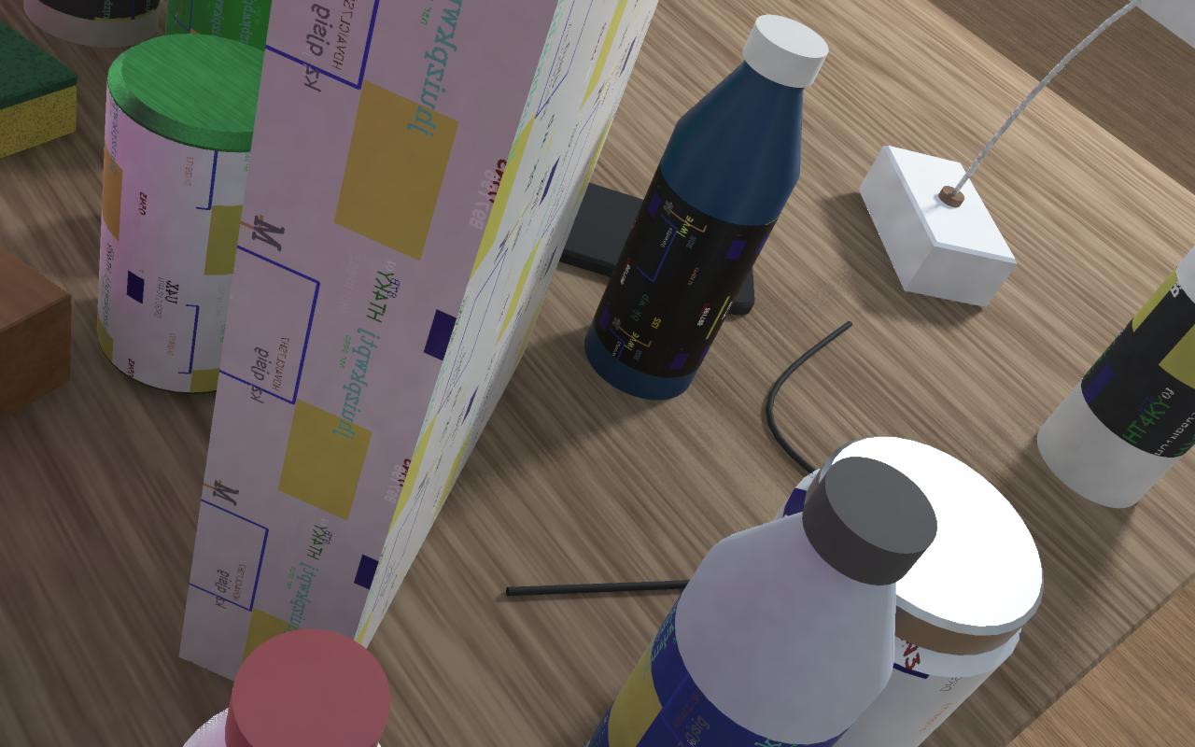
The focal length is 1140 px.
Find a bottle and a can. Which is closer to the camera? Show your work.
Bottle: pixel (706, 216), depth ≈ 45.9 cm
Can: pixel (174, 204), depth ≈ 37.8 cm
Depths: 37.8 < 45.9
Closer to the camera: can
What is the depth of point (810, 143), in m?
0.763
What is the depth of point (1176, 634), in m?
1.551
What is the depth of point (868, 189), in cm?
72.2
